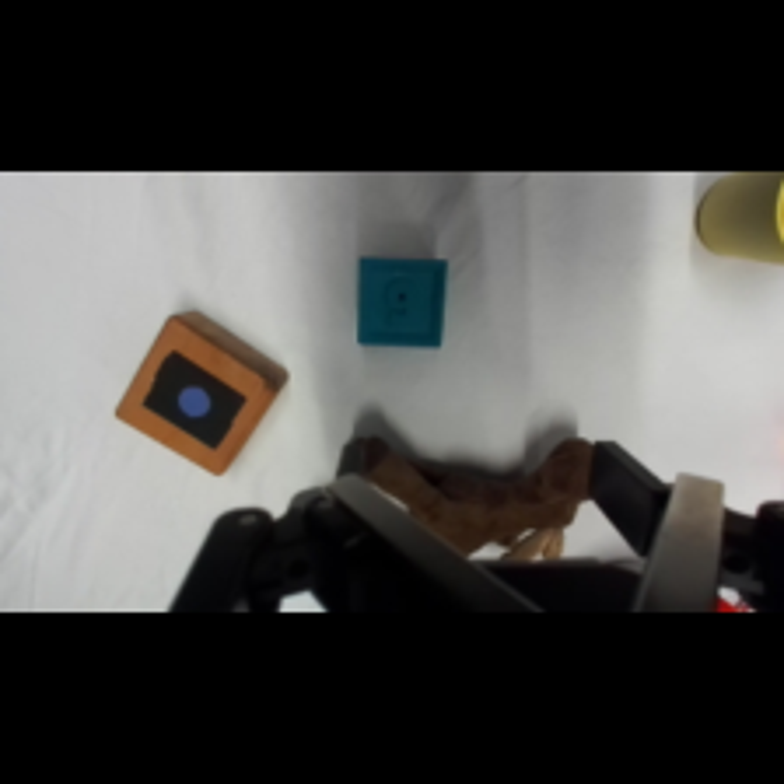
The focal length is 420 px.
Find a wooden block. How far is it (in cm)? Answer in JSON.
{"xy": [201, 390], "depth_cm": 30.2}
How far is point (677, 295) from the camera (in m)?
0.328
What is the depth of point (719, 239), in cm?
29.9
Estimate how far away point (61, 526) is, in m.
0.367
